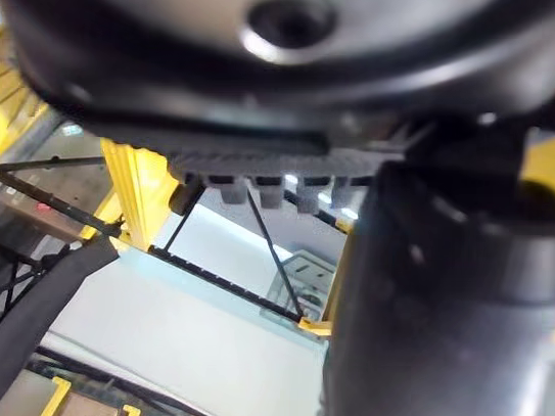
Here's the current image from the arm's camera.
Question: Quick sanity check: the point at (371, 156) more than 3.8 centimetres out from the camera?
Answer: Yes.

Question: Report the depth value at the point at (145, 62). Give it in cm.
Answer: 4.6

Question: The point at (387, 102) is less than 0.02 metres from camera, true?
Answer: No.

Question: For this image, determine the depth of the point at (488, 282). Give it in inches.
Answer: 1.6

